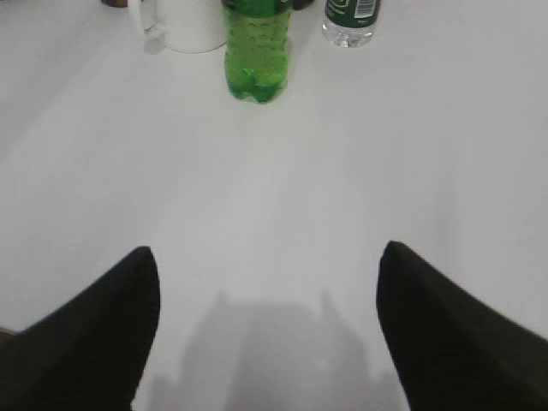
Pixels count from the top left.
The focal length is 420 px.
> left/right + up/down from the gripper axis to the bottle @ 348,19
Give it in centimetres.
right 8.2 centimetres and up 5.4 centimetres
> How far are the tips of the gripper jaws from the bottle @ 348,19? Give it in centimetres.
35.6 centimetres
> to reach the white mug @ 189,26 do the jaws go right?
nope
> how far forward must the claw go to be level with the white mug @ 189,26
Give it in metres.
0.324 metres
